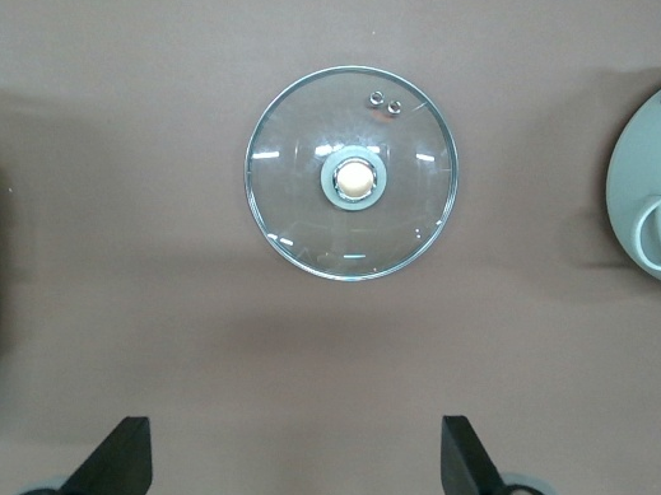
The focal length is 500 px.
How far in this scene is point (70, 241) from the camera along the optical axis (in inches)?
22.27

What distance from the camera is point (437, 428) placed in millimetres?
628

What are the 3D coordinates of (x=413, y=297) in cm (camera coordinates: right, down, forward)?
(9.9, 5.9, 59.1)

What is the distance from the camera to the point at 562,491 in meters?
0.653

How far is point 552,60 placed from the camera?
0.539m

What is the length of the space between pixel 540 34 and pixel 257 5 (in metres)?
0.308

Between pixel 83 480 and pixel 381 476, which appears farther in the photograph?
pixel 381 476

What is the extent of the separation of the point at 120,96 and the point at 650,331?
686 mm

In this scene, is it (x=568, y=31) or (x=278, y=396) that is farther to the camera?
(x=278, y=396)

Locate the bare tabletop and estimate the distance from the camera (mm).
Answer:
[173, 33], 522 mm

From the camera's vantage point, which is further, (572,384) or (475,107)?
(572,384)

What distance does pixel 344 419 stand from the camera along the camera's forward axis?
0.622 meters

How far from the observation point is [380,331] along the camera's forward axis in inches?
23.60

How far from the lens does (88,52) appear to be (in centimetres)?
52.4

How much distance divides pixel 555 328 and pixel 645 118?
258 mm

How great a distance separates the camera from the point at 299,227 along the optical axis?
57.0 cm

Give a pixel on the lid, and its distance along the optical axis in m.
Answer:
(350, 173), 0.506 m

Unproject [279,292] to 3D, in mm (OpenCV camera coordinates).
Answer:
(-60, 52, 585)

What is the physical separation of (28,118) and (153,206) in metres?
0.164
